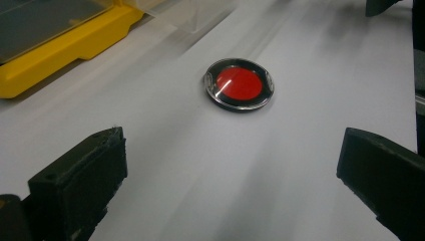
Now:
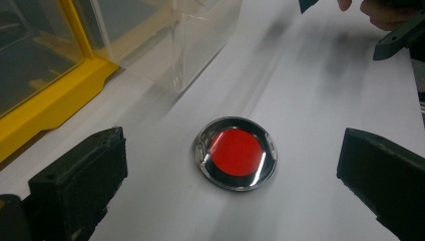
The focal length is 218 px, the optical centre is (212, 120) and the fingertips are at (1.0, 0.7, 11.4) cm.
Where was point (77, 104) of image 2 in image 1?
[106, 43]
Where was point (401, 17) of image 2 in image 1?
out of view
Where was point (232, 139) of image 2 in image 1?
[237, 75]
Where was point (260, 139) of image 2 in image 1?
[260, 75]
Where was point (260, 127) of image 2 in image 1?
[262, 67]
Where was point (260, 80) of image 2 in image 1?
[266, 35]
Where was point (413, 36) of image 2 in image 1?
out of view
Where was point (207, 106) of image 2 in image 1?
[218, 52]
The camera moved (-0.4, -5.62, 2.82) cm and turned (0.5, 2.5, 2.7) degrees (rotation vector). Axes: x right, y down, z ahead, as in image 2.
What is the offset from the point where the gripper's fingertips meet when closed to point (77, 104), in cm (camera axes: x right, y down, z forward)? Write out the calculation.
Match in image 1: (106, 43)
Lens distortion: small
Without the rotation = (106, 43) rotated by (-0.5, -2.5, -2.7) degrees = (91, 49)
Disparity in y = 49 − 104 = -55 px
Pixels from centre = 49 − 120 = -71 px
Depth = (focal length × move down − pixels from centre × move ahead) ÷ disparity = (218 × (-5.62) − (-71) × 2.82) ÷ (-55) = (-1225.16 − (-200.22)) ÷ (-55) = -1024.94 ÷ (-55) = 18.6 cm
Right of the camera = (x − centre x) × depth ÷ focal length = (77 − 212) × 18.6 ÷ 218 = -11.5 cm
Down from the camera = (y − centre y) × depth ÷ focal length = (104 − 120) × 18.6 ÷ 218 = -1.4 cm
Offset = (right, down, depth) − fingertips = (-11.5, -1.4, 18.6) − (1.0, 0.7, 11.4) = (-12.5, -2.1, 7.2) cm
Between the fingers? no
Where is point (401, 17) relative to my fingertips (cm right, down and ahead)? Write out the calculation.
Match in image 1: out of view, so can't triangulate
Estimated depth ≈ 23.6 cm
Right of the camera = (x − centre x) × depth ÷ focal length = (401 − 212) × 23.6 ÷ 218 = 20.5 cm
Down from the camera = (y − centre y) × depth ÷ focal length = (17 − 120) × 23.6 ÷ 218 = -11.2 cm
Offset = (right, down, depth) − fingertips = (20.5, -11.2, 23.6) − (1.0, 0.7, 11.4) = (19.5, -11.9, 12.2) cm
Between the fingers? no
